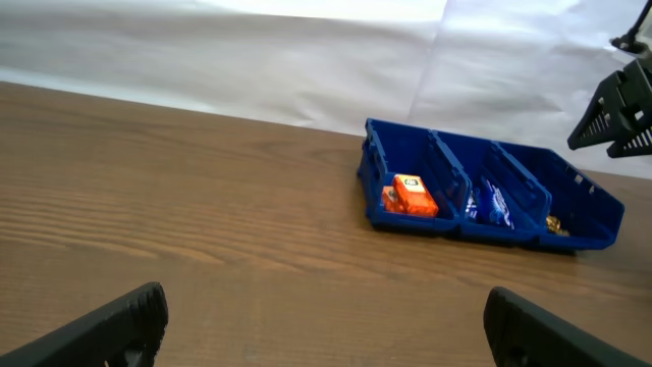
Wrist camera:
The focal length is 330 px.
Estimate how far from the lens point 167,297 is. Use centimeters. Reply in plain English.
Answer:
The distance between the lens and point 167,297 is 27.4 cm.
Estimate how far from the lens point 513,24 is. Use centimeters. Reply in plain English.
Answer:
The distance between the lens and point 513,24 is 51.7 cm.
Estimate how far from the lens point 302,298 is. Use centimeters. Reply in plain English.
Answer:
The distance between the lens and point 302,298 is 29.6 cm.
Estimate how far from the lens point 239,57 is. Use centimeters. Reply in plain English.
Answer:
The distance between the lens and point 239,57 is 53.9 cm.
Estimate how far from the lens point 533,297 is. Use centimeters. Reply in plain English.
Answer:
The distance between the lens and point 533,297 is 34.7 cm.
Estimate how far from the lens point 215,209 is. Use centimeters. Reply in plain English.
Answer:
The distance between the lens and point 215,209 is 37.8 cm.
